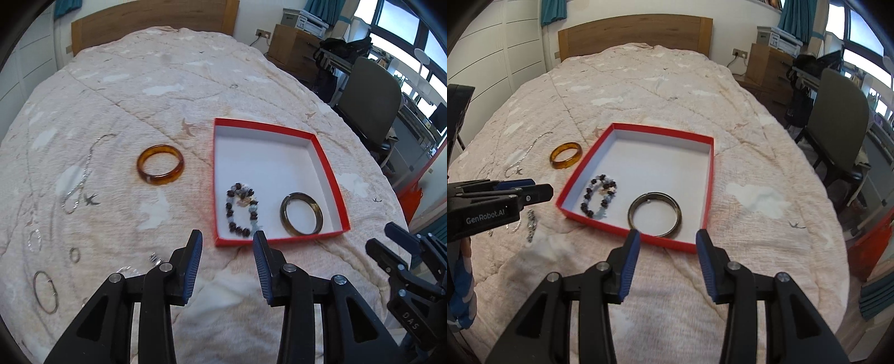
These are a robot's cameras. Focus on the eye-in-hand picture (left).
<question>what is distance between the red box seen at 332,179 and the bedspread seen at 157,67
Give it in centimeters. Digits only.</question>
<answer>70.7</answer>
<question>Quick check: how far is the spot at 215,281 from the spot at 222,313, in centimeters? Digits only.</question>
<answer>3.9</answer>
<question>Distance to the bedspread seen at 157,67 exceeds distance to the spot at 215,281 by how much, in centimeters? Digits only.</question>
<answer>33.8</answer>
